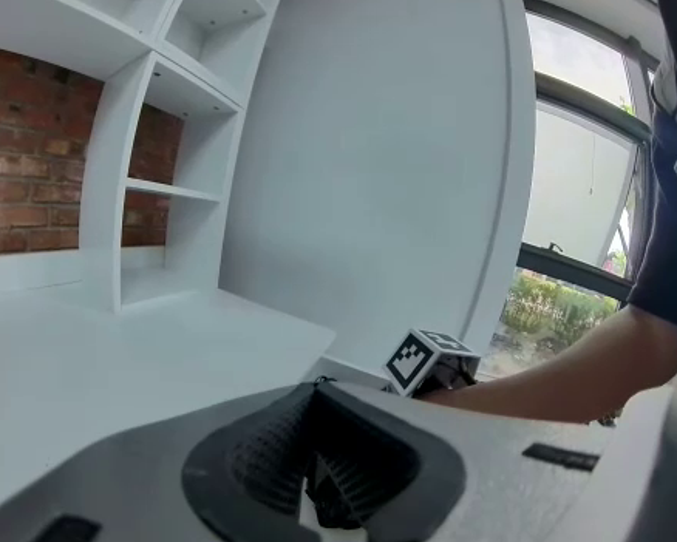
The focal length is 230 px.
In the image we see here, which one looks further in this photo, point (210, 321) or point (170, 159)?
point (170, 159)

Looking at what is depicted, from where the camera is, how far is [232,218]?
3.170 ft

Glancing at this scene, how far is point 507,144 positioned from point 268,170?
91.2 centimetres

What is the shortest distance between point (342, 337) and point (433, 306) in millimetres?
357

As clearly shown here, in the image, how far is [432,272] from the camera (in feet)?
2.59

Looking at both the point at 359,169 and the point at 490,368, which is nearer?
the point at 359,169

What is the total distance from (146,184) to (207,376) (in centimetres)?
37.6

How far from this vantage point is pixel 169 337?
1.129ft

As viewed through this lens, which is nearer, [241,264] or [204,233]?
[204,233]

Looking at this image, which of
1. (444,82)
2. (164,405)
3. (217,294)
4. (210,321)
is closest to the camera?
(164,405)

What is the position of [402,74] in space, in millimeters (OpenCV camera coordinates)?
(258, -733, 720)

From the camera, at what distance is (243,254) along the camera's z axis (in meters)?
0.97

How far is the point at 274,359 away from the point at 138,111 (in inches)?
20.78

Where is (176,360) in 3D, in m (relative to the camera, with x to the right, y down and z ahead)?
(-0.249, 0.143, 0.301)

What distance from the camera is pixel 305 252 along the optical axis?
888mm

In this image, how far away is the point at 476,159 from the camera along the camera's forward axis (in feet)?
2.33

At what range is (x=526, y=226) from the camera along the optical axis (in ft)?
3.30

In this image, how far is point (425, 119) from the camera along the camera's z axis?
0.73m

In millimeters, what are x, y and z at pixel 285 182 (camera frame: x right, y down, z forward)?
(-208, -354, 880)

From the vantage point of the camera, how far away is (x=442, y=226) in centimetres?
76.5

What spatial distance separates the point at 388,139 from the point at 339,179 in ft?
0.75

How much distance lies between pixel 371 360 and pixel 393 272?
35.0 cm

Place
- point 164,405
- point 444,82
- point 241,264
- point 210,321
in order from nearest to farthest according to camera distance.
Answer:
1. point 164,405
2. point 210,321
3. point 444,82
4. point 241,264
